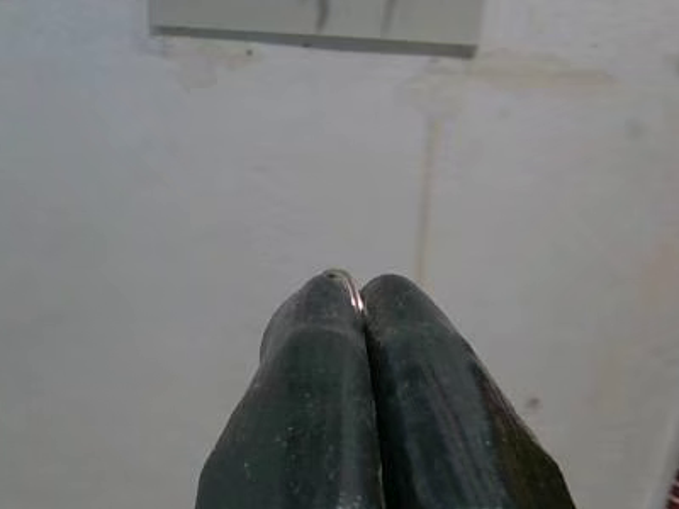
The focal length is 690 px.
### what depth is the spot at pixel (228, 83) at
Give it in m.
Close to 0.646 metres.

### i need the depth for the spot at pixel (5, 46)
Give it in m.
0.653 metres from the camera.

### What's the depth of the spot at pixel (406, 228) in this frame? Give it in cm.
The camera is 68.8 centimetres from the spot at pixel (406, 228).

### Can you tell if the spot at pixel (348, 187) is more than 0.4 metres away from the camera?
yes

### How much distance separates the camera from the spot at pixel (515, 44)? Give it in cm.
Maybe 61.9 centimetres.

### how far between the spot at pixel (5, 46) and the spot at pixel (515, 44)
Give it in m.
Roughly 0.481 metres in a straight line.

